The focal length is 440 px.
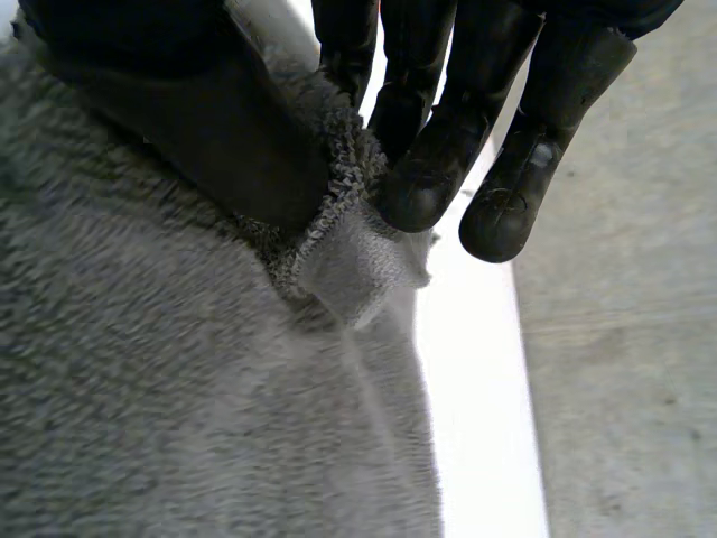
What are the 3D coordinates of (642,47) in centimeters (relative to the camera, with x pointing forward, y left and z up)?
(61.0, -40.2, 30.4)

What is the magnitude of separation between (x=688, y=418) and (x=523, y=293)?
0.752 ft

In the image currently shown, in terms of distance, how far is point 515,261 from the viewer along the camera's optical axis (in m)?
0.63

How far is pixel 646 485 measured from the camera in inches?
19.33

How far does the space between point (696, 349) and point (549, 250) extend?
0.659 ft

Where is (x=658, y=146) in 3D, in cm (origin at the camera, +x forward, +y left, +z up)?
(56.9, -39.5, 15.5)

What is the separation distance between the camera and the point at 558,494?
0.53 m

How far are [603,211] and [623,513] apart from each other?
367 millimetres

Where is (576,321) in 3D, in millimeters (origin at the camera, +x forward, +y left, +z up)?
(571, -288, -73)

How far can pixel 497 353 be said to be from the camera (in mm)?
491

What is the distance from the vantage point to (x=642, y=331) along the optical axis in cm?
52.9

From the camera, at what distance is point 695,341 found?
0.50 m

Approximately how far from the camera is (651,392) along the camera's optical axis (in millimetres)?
510

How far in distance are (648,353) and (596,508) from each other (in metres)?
0.19

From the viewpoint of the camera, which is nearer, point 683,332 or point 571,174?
point 683,332

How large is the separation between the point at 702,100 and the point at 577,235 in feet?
0.73

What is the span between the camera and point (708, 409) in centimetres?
47.9

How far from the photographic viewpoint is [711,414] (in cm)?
47.7

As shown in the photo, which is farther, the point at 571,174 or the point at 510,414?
the point at 571,174

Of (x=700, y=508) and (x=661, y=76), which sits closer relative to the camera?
(x=700, y=508)

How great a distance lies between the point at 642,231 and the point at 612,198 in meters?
0.06
